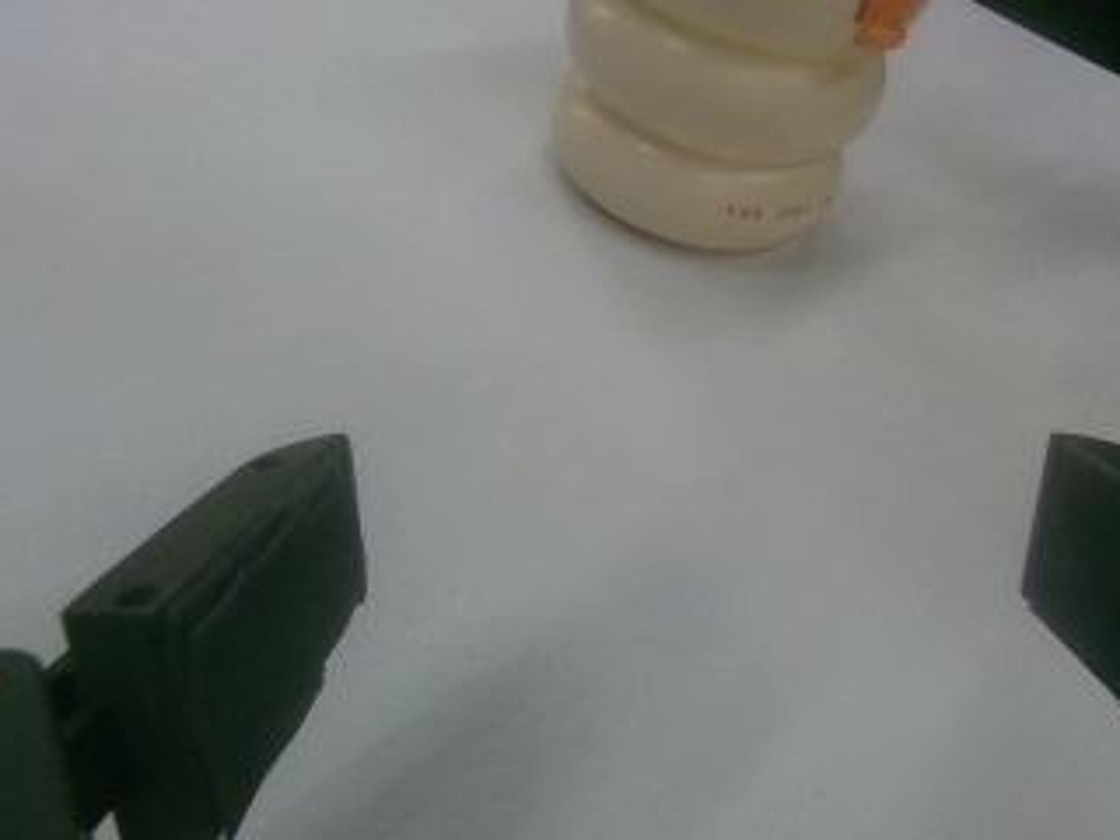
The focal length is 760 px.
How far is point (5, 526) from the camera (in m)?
0.141
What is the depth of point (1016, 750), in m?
0.156
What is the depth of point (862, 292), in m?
0.257
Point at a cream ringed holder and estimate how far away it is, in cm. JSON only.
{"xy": [715, 113], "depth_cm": 21.0}
